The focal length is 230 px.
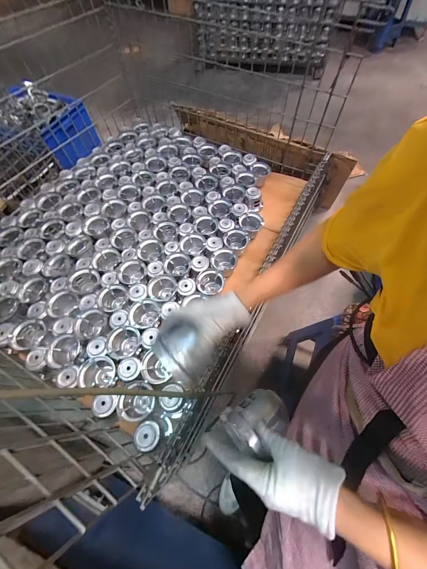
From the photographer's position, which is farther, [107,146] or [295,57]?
[295,57]

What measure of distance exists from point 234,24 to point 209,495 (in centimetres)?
263.9

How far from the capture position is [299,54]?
1.685 meters

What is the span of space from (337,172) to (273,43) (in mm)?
1564

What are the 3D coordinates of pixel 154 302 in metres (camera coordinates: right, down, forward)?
(-0.176, 0.055, 0.731)

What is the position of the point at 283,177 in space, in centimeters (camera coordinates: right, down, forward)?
(31.2, -47.1, 98.1)

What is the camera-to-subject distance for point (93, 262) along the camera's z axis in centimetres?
78.1

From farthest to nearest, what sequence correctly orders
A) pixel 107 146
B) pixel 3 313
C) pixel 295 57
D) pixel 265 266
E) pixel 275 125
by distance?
pixel 295 57, pixel 107 146, pixel 275 125, pixel 3 313, pixel 265 266

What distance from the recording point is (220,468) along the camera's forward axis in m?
0.822

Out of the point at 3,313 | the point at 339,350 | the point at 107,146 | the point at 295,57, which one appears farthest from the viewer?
the point at 295,57

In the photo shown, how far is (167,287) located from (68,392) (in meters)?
0.494

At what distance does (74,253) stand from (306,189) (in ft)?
2.715

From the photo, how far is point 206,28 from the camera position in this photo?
5.254ft

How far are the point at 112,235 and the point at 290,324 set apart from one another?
0.824m

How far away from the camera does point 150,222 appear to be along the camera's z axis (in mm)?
880

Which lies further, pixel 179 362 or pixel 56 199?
pixel 56 199

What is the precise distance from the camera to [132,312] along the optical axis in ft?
2.337

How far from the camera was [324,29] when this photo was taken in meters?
1.515

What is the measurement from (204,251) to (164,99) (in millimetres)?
1528

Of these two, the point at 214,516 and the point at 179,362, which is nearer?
the point at 179,362

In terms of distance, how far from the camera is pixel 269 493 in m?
0.246

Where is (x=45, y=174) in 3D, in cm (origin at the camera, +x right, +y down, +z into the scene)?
(-84.2, -55.7, 121.4)

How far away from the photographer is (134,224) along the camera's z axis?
890 mm
